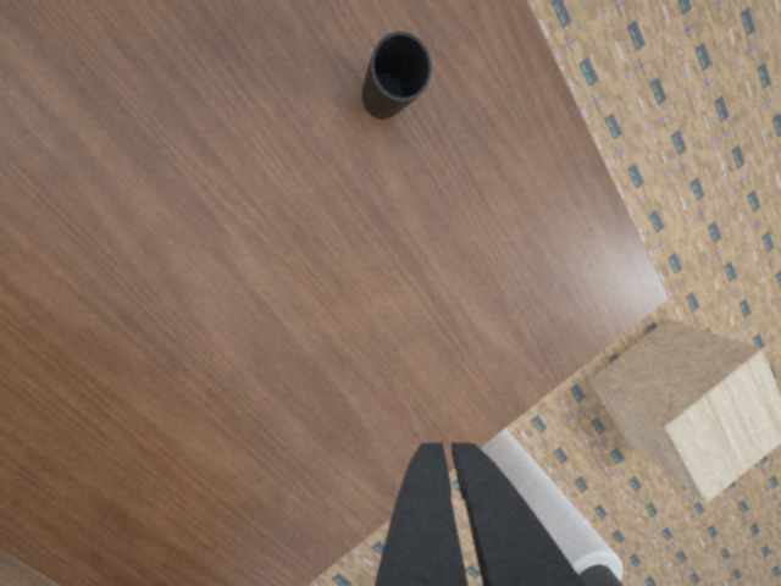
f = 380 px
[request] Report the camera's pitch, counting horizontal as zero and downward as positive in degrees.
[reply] Roughly 73°.
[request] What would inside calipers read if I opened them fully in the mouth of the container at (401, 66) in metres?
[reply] Roughly 0.037 m.
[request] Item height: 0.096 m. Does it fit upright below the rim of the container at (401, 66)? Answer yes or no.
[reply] No.
